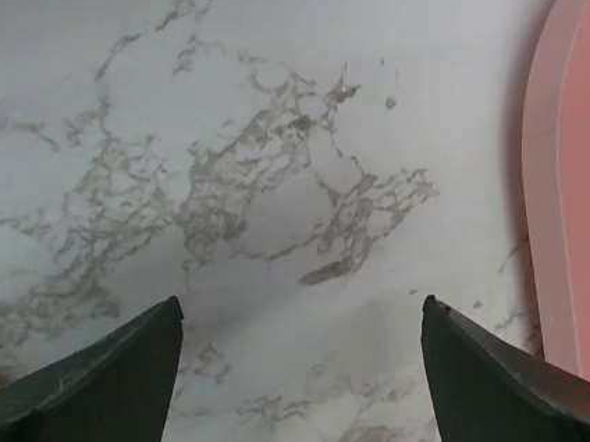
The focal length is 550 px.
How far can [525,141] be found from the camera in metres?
0.20

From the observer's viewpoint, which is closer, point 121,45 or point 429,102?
point 121,45

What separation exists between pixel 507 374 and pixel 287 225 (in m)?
0.09

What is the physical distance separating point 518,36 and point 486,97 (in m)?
0.03

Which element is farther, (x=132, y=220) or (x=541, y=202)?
(x=541, y=202)

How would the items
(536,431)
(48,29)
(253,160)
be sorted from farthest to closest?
(253,160) > (48,29) > (536,431)

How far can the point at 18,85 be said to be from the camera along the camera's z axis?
0.14 m

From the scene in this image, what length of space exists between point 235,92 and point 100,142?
0.04 metres

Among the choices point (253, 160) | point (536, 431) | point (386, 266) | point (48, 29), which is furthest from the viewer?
point (386, 266)

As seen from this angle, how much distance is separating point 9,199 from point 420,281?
133 millimetres

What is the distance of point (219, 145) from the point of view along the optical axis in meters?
0.16

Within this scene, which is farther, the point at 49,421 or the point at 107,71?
the point at 107,71

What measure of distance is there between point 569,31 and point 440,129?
0.180ft

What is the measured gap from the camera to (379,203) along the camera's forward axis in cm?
18.5

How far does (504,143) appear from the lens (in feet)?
0.69

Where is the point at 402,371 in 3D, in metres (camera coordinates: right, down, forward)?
(0.039, 0.054, 0.193)

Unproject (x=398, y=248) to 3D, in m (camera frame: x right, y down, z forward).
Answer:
(0.036, 0.010, 0.189)

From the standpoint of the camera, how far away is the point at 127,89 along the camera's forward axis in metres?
0.15

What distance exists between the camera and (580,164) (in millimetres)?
193

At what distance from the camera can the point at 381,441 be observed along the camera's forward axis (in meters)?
0.19

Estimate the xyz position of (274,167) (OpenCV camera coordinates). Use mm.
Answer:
(-6, -16, 167)

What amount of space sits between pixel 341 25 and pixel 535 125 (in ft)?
0.26

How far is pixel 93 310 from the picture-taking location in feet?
0.47
